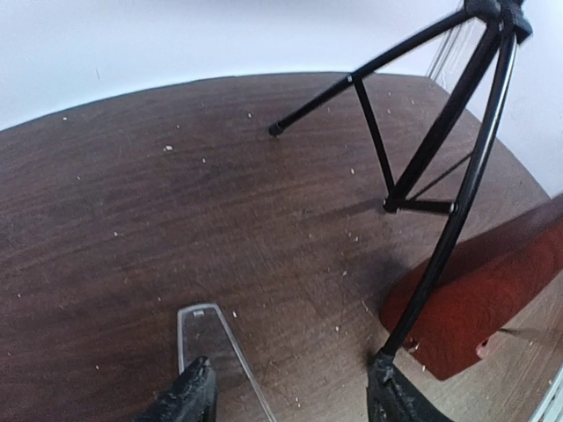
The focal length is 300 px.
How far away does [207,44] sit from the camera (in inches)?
17.95

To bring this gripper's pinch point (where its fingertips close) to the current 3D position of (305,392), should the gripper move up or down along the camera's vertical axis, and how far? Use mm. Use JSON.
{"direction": "down", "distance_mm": 95}

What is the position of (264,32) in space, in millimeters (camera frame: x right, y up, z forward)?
(-47, 355, 484)

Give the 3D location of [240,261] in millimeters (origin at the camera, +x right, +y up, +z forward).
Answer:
(-48, -41, 290)

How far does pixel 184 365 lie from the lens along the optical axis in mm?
220

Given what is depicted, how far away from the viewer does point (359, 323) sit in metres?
0.273

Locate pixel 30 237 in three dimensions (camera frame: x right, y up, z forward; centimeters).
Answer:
(-29.5, -2.0, 24.9)

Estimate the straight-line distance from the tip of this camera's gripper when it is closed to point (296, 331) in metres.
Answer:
0.173

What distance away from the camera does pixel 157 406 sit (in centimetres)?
6.0

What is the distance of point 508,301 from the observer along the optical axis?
0.553 ft

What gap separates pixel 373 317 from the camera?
0.280 meters

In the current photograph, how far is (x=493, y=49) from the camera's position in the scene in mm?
176

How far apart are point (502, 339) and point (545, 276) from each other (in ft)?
0.669

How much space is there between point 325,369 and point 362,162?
0.960 feet

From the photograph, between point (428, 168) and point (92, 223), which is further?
point (428, 168)

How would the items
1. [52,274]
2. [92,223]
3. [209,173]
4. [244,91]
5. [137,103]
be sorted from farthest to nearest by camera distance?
[244,91], [137,103], [209,173], [92,223], [52,274]

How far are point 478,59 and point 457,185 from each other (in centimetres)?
29.2

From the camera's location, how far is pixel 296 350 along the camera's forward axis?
248 millimetres

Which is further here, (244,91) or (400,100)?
(400,100)

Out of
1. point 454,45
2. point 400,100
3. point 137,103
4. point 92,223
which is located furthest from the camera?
point 454,45

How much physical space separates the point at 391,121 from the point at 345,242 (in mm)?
308

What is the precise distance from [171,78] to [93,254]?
364 mm

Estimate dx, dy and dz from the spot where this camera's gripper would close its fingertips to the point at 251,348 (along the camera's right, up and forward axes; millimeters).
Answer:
(-34, -59, 148)

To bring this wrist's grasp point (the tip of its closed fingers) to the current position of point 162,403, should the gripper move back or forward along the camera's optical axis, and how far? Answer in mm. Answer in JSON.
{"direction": "back", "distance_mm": 31}

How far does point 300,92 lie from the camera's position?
0.509 m

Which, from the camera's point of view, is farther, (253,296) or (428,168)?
(428,168)

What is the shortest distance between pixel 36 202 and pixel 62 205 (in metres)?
0.045
